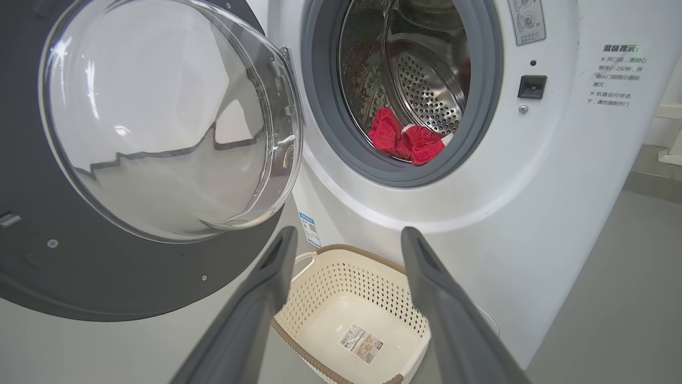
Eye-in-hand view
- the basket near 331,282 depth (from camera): 60.1 centimeters
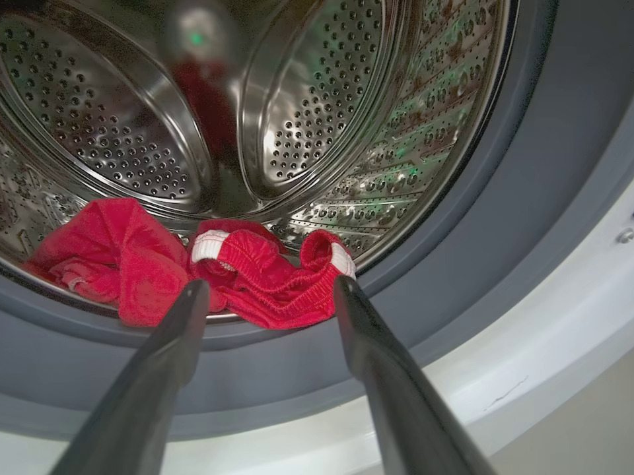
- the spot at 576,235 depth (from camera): 15.0 centimeters
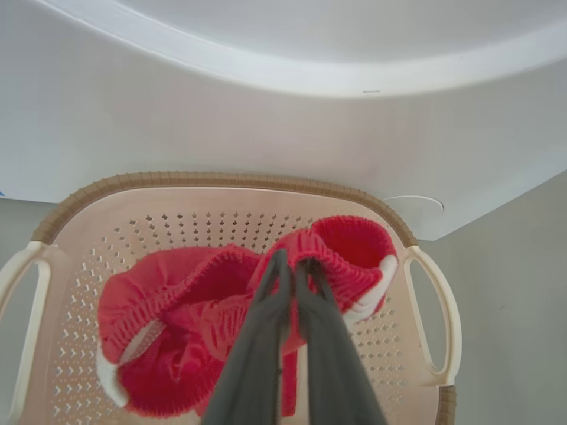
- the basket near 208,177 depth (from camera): 24.5 centimeters
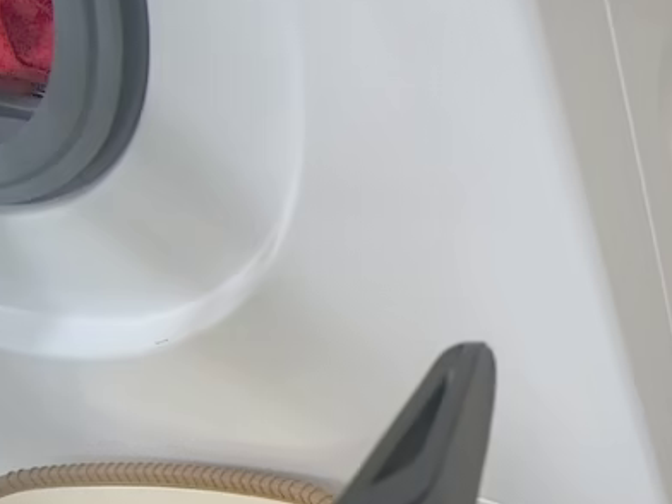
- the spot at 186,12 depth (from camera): 29.5 centimeters
